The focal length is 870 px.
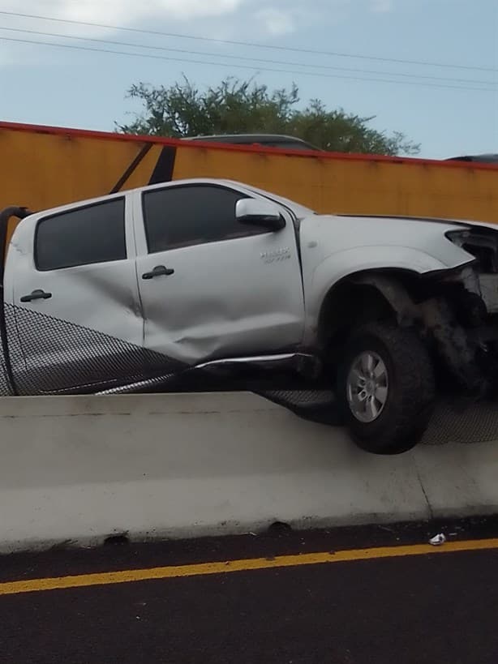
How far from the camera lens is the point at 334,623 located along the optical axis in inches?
140

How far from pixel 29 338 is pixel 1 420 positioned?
2.90ft

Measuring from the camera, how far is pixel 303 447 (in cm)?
489

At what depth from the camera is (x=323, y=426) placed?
4.97 metres

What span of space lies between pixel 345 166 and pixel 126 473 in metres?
6.33

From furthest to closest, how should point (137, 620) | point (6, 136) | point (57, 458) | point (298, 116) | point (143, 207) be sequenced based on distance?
point (298, 116) > point (6, 136) > point (143, 207) > point (57, 458) > point (137, 620)

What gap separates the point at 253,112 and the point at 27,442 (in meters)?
38.2

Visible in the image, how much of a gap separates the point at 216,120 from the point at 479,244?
1485 inches

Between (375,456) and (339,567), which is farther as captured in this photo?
(375,456)

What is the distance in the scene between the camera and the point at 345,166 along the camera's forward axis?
10.0 metres

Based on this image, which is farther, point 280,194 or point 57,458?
point 280,194

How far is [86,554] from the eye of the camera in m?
4.29

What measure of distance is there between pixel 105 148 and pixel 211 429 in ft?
18.0

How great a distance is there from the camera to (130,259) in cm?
595

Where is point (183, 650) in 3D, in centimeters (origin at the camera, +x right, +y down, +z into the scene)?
(-25, 122, 331)

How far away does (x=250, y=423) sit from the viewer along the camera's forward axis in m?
4.85

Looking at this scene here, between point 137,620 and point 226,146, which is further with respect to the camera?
point 226,146

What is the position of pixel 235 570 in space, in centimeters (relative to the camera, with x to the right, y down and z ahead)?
(-6, 113, 411)

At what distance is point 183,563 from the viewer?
4.19m

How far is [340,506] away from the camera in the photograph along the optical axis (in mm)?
4766

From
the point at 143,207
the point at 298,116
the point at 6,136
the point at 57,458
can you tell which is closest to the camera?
the point at 57,458

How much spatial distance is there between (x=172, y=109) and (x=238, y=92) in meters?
3.31

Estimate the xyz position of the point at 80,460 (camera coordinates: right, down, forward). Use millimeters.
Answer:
(-883, 677, 4551)
